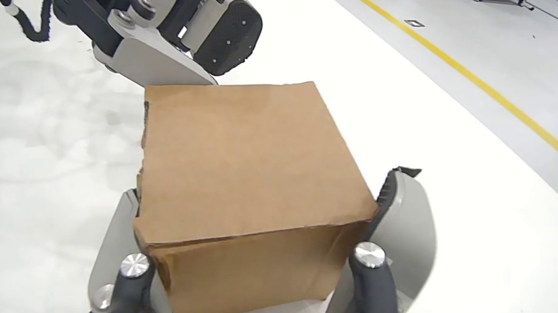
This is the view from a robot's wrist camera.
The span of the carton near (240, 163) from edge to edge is 8 cm.
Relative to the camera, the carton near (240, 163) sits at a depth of 11 cm.
